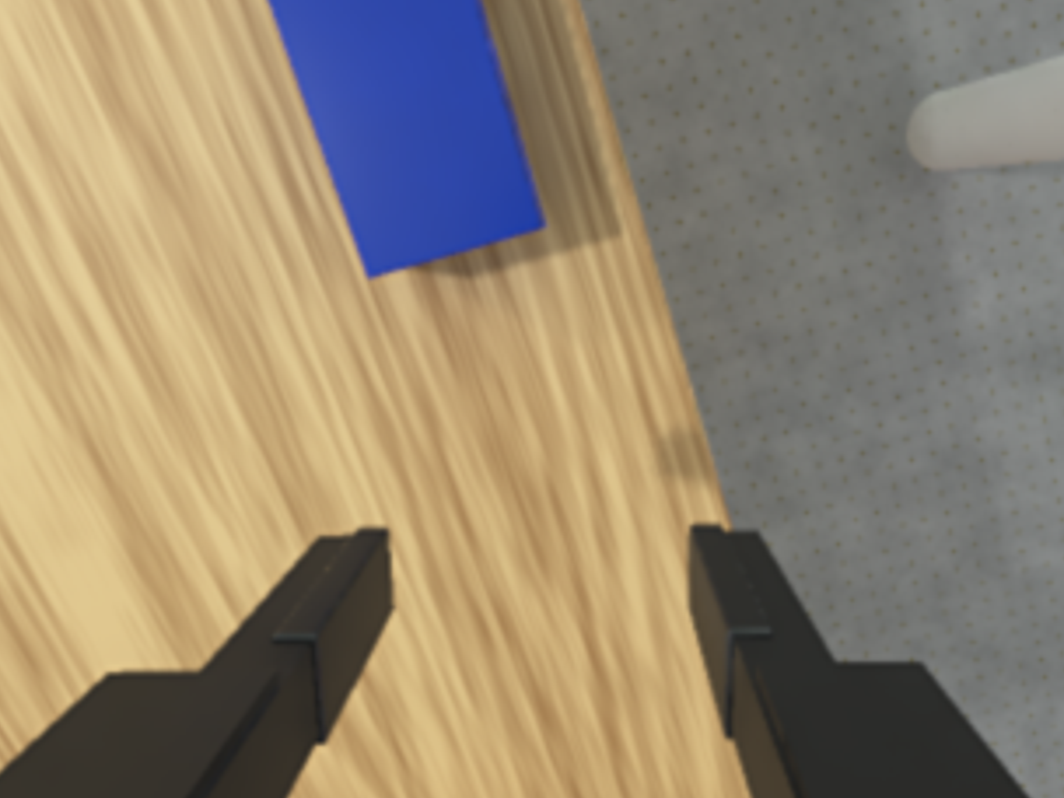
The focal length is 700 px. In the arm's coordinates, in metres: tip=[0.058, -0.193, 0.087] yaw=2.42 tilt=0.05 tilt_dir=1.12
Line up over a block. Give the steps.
Block: at (390, 50)
Going straight down, the gripper lands at: (554, 410)
Gap right in the image ≈ -0.042 m
Gap up in the image ≈ 0.119 m
Image right, in the arm's axes = (cos(yaw), sin(yaw)) = (cos(2.42), sin(2.42)) = (-0.751, 0.661)
Image up, in the arm's axes = (-sin(yaw), cos(yaw)) = (-0.661, -0.751)
Move = gap right × image right + gap up × image up = -0.042 × (-0.751, 0.661) + 0.119 × (-0.661, -0.751) = (-0.047, -0.117) m
New position = tip + move = (0.058, -0.193) + (-0.047, -0.117) = (0.011, -0.310) m
Distance to move = √((-0.047)² + (-0.117)²) = 0.126 m
Lined up to begin with (within 0.02 m)? 0.126 ≥ 0.02, so no
